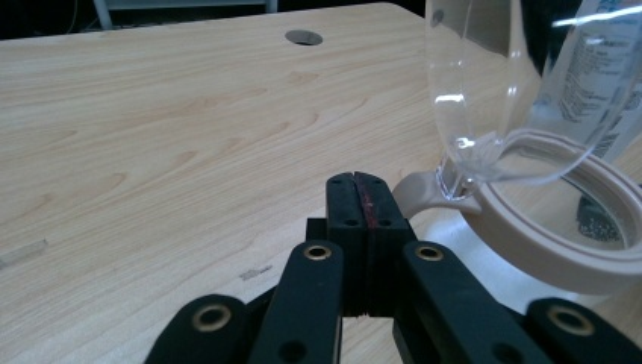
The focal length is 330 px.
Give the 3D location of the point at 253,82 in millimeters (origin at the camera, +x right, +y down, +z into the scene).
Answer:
(-69, -101, 332)

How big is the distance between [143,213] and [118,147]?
69 millimetres

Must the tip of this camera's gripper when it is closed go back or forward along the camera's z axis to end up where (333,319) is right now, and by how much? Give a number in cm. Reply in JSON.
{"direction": "back", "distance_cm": 6.0}

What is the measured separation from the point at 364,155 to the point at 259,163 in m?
0.087

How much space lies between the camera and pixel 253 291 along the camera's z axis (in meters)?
0.181

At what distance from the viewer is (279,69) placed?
0.360 metres

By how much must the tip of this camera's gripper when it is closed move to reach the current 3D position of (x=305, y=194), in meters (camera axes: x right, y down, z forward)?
(-0.021, 0.001, 0.123)

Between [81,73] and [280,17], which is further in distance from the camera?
[280,17]

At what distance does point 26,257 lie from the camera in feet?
0.578

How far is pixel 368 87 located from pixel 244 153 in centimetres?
17.2

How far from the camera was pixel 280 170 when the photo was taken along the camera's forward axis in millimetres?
250

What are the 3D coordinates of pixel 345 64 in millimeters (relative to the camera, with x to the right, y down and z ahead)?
(29, -140, 391)

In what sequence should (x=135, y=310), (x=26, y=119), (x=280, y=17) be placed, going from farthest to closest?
(x=280, y=17), (x=26, y=119), (x=135, y=310)

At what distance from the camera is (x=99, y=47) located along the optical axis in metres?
0.336

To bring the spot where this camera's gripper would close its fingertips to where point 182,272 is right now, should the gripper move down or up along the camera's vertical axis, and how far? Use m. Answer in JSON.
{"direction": "down", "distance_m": 0.043}

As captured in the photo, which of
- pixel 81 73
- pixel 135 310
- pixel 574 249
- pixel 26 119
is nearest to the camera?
pixel 574 249

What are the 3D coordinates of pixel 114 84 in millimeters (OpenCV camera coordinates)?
(-188, -89, 296)

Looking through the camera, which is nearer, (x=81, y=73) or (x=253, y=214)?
(x=253, y=214)

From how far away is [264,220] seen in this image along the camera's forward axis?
0.215 m

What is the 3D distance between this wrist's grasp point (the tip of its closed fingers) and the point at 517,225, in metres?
0.061

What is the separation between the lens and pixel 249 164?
0.250 m

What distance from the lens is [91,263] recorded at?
0.587ft

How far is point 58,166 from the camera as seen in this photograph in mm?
222

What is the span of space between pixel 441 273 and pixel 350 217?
2.8 centimetres

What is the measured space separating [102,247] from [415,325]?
0.186 m

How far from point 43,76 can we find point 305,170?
0.251m

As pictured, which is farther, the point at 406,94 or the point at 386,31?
the point at 386,31
